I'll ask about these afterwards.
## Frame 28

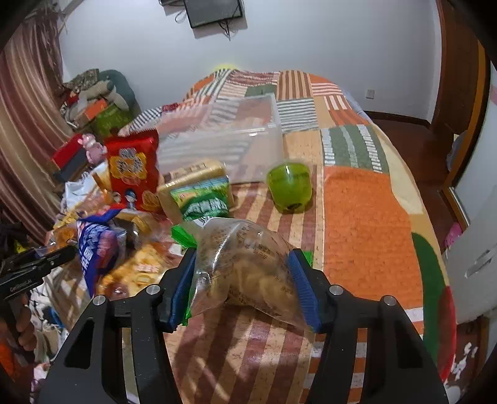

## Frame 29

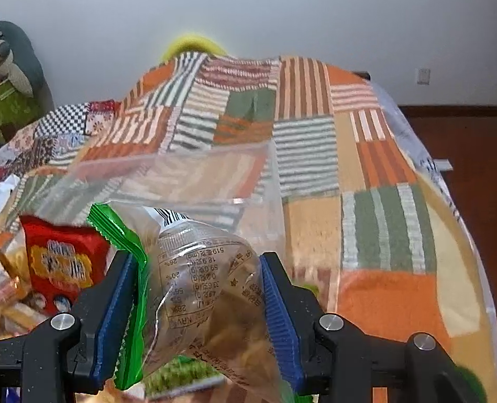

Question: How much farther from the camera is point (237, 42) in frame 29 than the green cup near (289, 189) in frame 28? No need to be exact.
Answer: 1275 millimetres

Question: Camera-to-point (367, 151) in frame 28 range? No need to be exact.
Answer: 227 millimetres

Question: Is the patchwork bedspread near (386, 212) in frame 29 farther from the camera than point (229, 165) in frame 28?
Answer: yes

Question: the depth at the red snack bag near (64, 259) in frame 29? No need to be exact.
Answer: 225 millimetres

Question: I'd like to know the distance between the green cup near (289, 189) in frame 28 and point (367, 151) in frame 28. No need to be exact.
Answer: 151 millimetres

